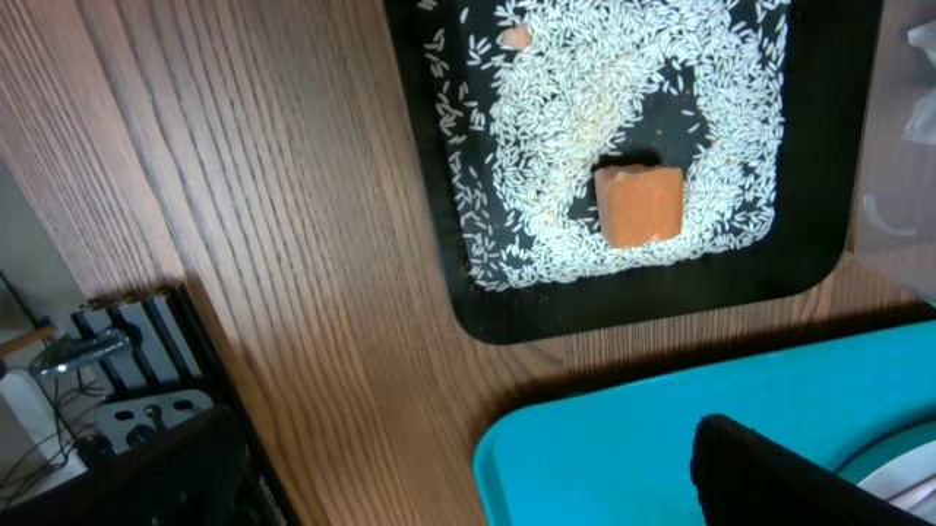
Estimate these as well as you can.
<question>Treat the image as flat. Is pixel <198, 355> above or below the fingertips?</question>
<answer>above</answer>
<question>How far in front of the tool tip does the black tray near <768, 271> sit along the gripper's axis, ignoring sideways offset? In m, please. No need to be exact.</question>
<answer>0.16 meters</answer>
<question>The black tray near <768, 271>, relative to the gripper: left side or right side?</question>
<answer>right</answer>
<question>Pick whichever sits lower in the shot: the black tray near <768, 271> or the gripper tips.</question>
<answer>the gripper tips</answer>
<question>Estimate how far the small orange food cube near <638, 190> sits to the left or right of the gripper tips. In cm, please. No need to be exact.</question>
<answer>right 8 centimeters</answer>
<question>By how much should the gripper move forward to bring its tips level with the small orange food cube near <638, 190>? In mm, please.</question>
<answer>144 millimeters</answer>
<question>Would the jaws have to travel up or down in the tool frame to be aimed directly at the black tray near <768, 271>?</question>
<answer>down</answer>
